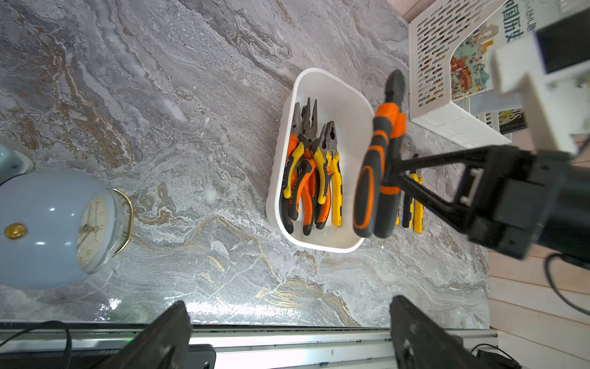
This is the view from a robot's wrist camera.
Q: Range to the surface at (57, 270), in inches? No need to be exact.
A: That's 6in.
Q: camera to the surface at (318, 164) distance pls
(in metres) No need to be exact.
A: Approximately 0.32m.
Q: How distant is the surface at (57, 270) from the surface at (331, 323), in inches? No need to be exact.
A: roughly 14in
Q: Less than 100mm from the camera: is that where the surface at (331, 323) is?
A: No.
